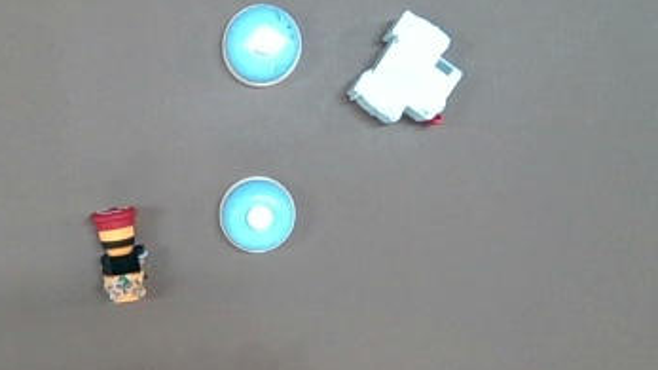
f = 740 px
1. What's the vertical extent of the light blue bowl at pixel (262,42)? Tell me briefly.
I'd say 1.8 centimetres.
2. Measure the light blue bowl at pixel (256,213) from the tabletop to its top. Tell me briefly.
It stands 3.3 centimetres high.
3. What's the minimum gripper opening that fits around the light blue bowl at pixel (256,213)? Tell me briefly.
Close to 6.1 centimetres.
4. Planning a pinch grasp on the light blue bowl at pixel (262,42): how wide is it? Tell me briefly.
Looks like 6.3 centimetres.
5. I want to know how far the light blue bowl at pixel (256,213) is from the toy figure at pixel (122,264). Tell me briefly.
Straight line: 11.9 centimetres.
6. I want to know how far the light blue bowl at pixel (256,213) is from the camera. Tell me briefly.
About 59.7 centimetres from the camera.
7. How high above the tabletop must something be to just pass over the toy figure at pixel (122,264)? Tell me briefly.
Its top is 3.0 centimetres up.
